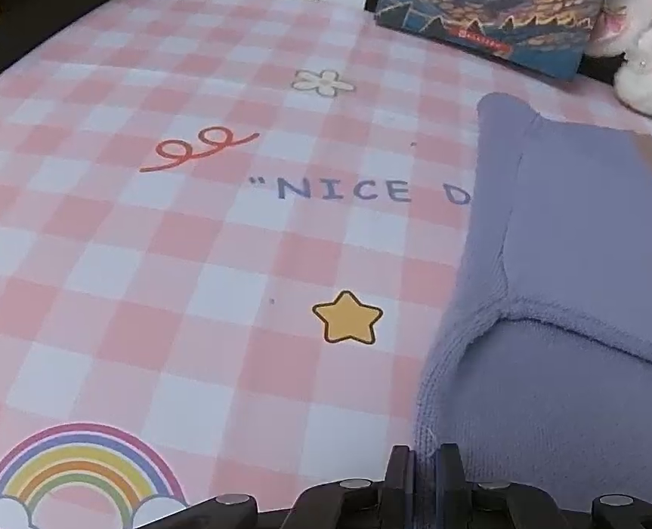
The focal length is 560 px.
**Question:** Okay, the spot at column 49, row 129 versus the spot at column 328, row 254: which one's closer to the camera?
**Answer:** spot at column 328, row 254

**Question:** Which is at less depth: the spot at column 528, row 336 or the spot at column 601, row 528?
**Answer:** spot at column 601, row 528

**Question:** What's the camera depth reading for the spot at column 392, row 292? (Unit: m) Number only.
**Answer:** 0.220

